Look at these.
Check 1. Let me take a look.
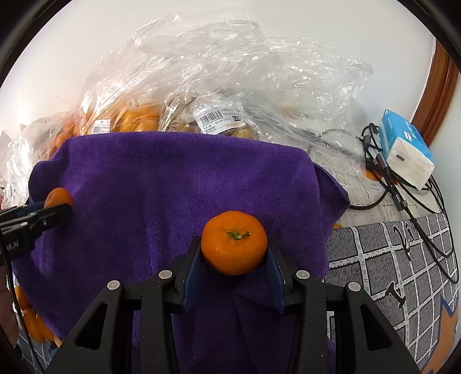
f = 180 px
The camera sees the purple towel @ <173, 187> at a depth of 6 inches.
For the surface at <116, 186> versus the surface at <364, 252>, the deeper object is the surface at <116, 186>.
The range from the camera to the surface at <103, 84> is 7 inches.
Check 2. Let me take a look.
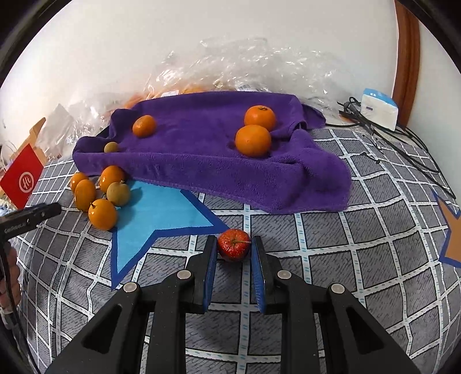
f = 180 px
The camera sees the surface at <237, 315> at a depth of 4 inches.
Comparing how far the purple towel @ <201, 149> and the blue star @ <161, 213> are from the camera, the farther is the purple towel.
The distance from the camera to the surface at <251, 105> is 11 inches.
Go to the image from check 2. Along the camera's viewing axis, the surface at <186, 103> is 12 inches out.
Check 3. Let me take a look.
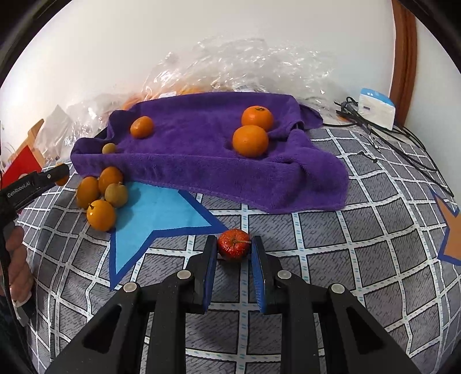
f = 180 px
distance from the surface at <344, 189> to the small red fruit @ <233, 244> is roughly 4 inches
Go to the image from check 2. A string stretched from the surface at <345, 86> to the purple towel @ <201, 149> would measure 17 inches.
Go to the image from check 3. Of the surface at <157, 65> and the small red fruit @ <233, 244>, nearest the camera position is the small red fruit @ <233, 244>.
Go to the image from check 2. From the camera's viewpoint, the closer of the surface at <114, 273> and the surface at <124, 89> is the surface at <114, 273>.
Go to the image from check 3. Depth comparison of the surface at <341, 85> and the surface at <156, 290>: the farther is the surface at <341, 85>.
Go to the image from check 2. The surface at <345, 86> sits 14 inches from the camera.
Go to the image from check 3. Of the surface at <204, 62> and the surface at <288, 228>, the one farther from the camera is the surface at <204, 62>.
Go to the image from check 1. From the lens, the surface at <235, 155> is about 6 inches away.
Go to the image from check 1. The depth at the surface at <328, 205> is 6 inches.
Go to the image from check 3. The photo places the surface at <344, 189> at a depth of 6 inches.
